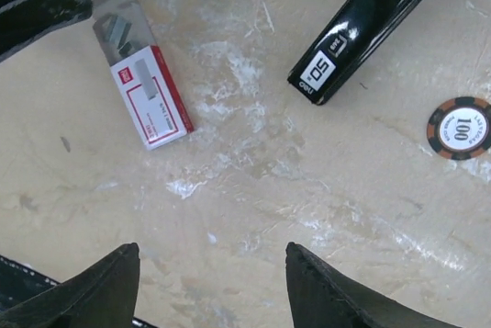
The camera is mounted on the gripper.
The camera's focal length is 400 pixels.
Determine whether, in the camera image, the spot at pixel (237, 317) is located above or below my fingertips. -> Below.
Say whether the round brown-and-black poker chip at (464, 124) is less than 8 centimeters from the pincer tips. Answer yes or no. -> No.
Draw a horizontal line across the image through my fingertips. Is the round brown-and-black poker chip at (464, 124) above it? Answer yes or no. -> Yes.
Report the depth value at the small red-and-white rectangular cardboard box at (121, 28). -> 29 centimeters.
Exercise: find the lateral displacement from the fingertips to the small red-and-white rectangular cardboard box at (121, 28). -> Left 6 centimeters.
